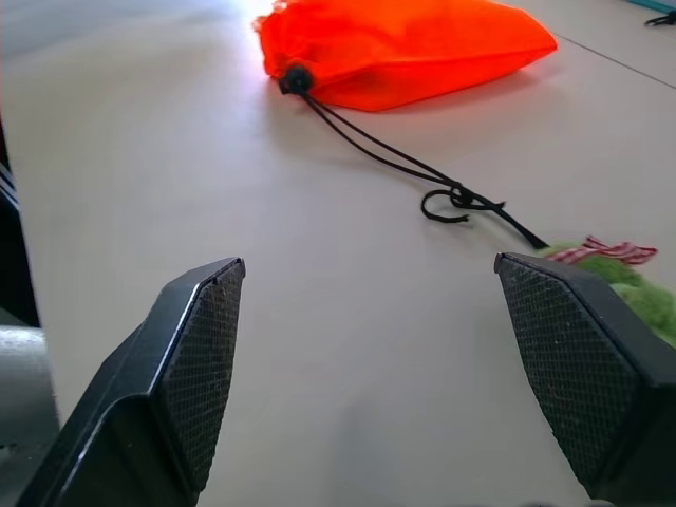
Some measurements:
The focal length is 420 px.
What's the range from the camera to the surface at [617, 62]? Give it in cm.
31.0 cm
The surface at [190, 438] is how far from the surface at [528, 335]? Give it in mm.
69 mm
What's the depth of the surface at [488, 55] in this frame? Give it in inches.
10.6 in
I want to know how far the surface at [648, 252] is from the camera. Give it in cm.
16.6 cm
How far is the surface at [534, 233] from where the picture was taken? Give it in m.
0.192 m
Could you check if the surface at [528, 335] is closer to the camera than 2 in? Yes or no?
no
